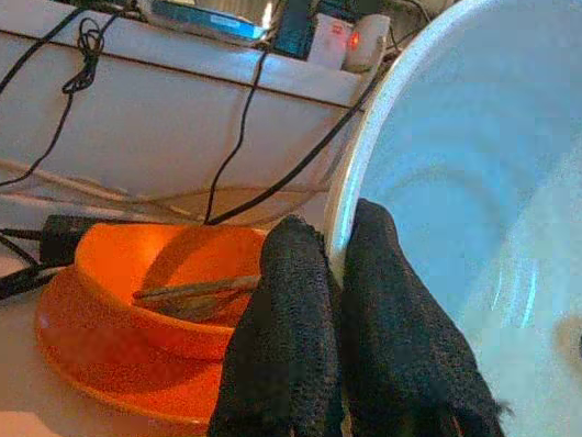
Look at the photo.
Tell me whether the spot at pixel (149, 102) is closer to the camera than the orange bowl @ (161, 282). Reply YES or NO.
NO

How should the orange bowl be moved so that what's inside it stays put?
Keep it level and move slowly

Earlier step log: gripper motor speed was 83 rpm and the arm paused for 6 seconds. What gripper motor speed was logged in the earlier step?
83 rpm

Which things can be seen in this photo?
An orange bowl on an orange dish, a large pale blue rounded object, dark gripper fingers, and several cables are in view.

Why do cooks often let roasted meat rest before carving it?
Resting helps the meat keep more of its juices when it is cut.

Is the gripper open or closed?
Mostly closed, on a pale rim

